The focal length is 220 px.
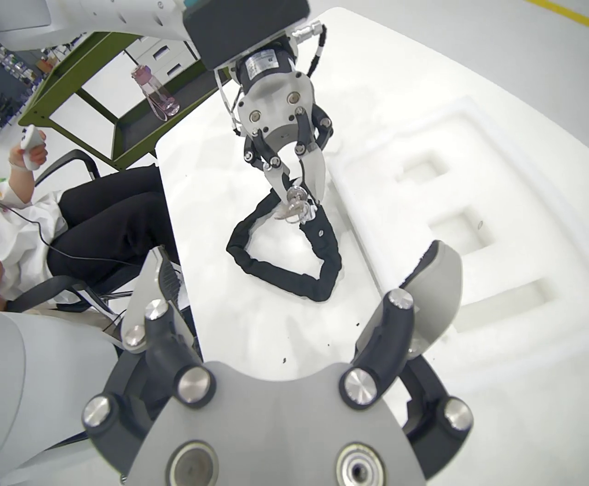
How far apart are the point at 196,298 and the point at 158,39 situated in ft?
5.887

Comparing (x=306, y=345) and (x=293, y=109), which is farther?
(x=306, y=345)

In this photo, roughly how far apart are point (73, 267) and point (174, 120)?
2.073ft

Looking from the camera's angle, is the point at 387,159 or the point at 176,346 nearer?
the point at 176,346

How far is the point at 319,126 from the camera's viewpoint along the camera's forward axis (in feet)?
0.642

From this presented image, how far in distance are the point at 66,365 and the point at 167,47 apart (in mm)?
1851

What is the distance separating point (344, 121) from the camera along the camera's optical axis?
14.73 inches

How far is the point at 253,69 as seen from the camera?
0.200 meters

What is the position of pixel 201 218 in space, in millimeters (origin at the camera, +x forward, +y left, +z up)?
(436, 165, 31)

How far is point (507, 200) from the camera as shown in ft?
0.718

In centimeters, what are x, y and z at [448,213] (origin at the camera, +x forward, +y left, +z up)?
(24.2, -18.7, 2.4)

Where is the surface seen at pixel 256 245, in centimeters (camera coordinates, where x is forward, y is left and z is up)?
(36.8, 4.9, -1.8)

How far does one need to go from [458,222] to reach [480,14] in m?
1.763

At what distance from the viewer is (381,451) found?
4.5cm

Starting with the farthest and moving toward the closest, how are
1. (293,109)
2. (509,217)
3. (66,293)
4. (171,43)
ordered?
(171,43)
(66,293)
(509,217)
(293,109)

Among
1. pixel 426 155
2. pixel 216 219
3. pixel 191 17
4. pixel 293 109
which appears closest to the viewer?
pixel 191 17

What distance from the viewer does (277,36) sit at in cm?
11.9

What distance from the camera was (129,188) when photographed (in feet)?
2.016

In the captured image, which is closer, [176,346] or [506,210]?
[176,346]

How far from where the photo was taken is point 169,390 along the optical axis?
6.1cm

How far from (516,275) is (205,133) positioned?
0.599 metres

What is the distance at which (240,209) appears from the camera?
1.330 ft

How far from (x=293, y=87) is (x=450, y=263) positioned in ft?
0.628
